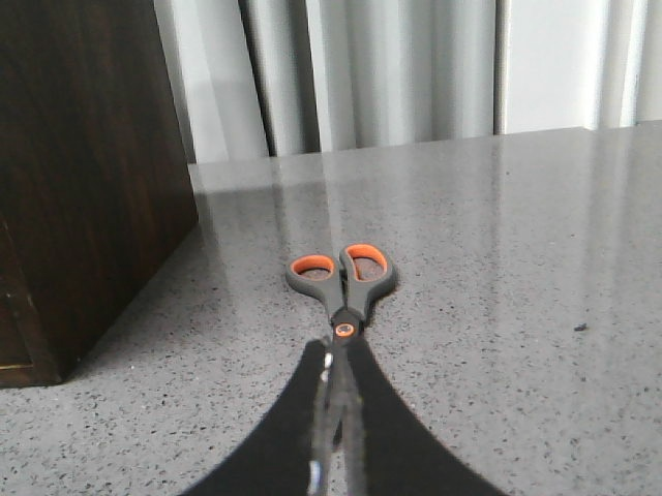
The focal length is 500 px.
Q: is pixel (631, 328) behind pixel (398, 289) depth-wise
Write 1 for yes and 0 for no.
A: 0
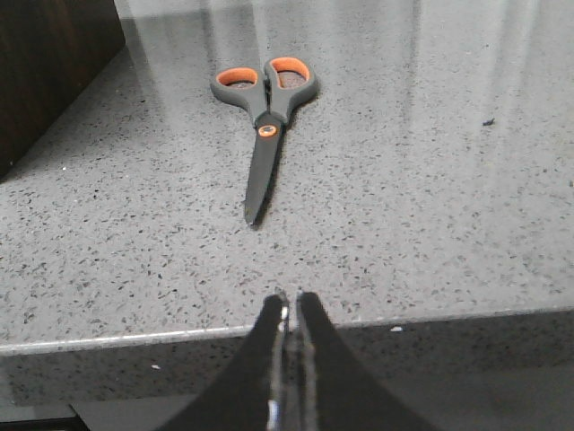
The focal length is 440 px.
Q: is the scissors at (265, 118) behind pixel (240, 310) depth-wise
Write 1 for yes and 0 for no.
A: 1
